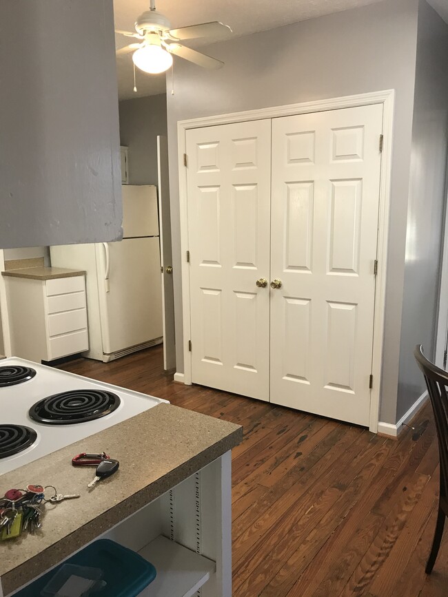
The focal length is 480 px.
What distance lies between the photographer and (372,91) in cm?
279

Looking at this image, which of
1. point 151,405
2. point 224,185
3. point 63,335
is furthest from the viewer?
point 63,335

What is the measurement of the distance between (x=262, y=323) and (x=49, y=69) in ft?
9.77

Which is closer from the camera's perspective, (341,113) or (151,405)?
(151,405)

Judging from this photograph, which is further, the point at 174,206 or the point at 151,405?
the point at 174,206

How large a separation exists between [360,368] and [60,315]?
268 cm

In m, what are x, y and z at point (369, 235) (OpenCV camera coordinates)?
(0.87, -0.38, 2.92)

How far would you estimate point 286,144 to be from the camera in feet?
10.3

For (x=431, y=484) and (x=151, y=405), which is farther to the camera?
(x=431, y=484)

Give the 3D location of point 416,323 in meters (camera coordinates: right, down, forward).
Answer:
(1.29, 0.17, 3.23)

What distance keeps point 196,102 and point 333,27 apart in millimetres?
1065

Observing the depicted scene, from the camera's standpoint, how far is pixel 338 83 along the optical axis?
291 cm

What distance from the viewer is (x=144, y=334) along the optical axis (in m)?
4.91

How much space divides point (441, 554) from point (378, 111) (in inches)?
89.4

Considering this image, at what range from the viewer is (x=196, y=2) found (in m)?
2.71

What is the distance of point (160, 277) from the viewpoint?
4.70m

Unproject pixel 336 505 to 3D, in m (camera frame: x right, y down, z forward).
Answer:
(0.54, 1.01, 2.36)

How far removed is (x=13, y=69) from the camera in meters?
0.52

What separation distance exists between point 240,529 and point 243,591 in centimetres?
35

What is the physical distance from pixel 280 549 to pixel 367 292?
5.16 ft

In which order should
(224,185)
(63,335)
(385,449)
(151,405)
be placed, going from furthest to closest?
1. (63,335)
2. (224,185)
3. (385,449)
4. (151,405)

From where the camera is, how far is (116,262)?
452 centimetres

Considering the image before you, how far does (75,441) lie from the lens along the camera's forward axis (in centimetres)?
118
